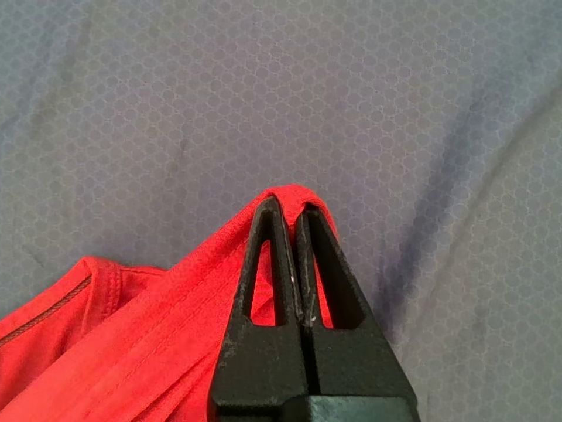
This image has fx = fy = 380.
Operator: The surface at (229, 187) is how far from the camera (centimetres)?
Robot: That's 21.0 centimetres.
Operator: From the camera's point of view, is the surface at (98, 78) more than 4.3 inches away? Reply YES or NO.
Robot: YES
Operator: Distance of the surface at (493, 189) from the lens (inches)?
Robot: It's 8.3 inches away.
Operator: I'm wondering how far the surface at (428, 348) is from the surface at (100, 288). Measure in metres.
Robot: Around 0.177 metres, point to point.
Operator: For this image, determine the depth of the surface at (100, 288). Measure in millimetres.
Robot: Approximately 196 millimetres.
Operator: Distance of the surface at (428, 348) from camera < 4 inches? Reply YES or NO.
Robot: NO
